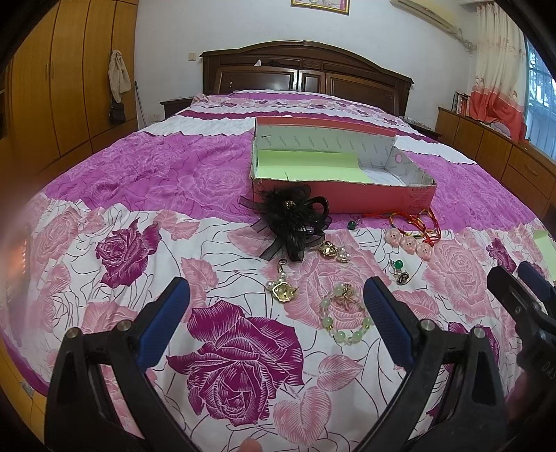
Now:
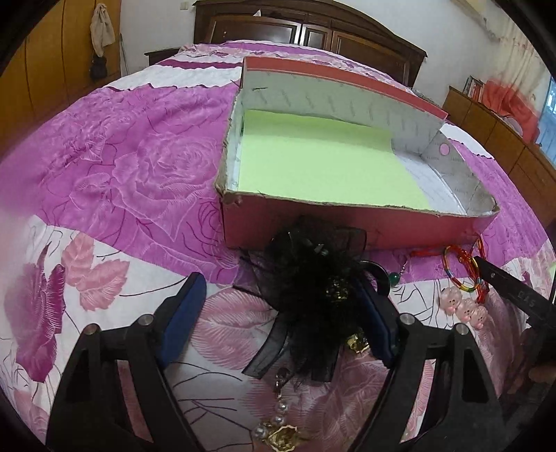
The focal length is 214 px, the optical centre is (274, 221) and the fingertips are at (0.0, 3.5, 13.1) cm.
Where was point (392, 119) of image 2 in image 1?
[355, 144]
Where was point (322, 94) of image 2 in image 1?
[305, 136]
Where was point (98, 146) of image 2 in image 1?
[165, 169]
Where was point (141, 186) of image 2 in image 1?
[202, 190]
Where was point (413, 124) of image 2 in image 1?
[371, 145]
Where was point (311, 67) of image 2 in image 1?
[296, 121]
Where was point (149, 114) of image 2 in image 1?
[196, 153]
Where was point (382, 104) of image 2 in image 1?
[345, 136]
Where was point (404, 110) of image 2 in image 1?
[361, 137]
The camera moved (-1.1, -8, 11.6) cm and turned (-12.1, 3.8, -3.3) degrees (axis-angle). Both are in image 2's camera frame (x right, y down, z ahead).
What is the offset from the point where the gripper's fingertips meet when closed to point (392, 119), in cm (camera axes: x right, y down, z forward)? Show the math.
Same point in image 1: (355, 144)
Lens distortion: too large to triangulate
Depth ≈ 21.9 cm
Right of the camera ≈ 15.0 cm
Down from the camera ≈ -13.0 cm
Offset = (right, down, depth) - fingertips = (15.0, -13.0, 21.9) - (0.0, 3.5, 13.1) = (15.0, -16.5, 8.8) cm
If I closed now, would that point be between the fingertips? no
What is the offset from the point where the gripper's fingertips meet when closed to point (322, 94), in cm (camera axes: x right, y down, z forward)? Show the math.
Same point in image 1: (305, 136)
Lens distortion: too large to triangulate
Depth ≈ 20.1 cm
Right of the camera ≈ 5.3 cm
Down from the camera ≈ -14.0 cm
Offset = (right, down, depth) - fingertips = (5.3, -14.0, 20.1) - (0.0, 3.5, 13.1) = (5.3, -17.5, 7.0) cm
If I closed now, would that point be between the fingertips? no
